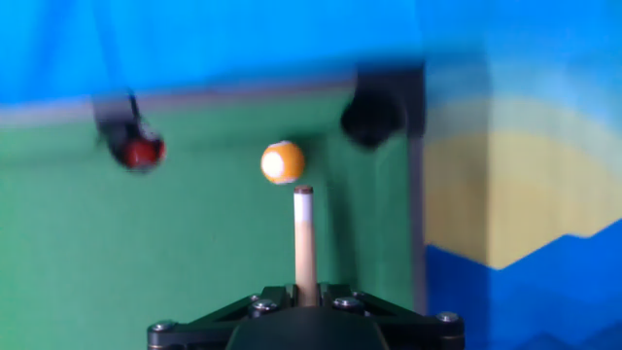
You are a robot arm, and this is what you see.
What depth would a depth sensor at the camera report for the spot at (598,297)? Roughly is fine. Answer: 37cm
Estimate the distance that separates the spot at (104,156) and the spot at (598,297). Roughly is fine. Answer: 40cm
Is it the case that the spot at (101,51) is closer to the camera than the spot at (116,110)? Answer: nope
